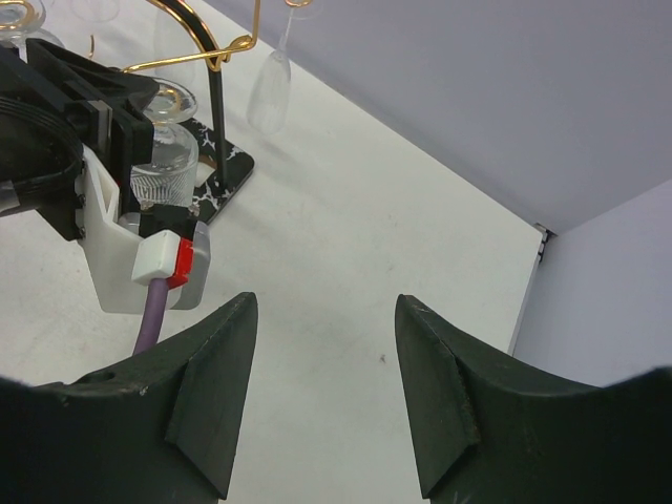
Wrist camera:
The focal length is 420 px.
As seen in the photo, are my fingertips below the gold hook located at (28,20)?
Yes.
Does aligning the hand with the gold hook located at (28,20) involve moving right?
no
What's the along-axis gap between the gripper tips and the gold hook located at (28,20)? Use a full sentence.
Along the tool axis, the gold hook located at (28,20) sits beyond the tool tip by 268 mm.
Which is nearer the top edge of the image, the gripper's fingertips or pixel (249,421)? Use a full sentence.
The gripper's fingertips are nearer the top of the image than pixel (249,421).
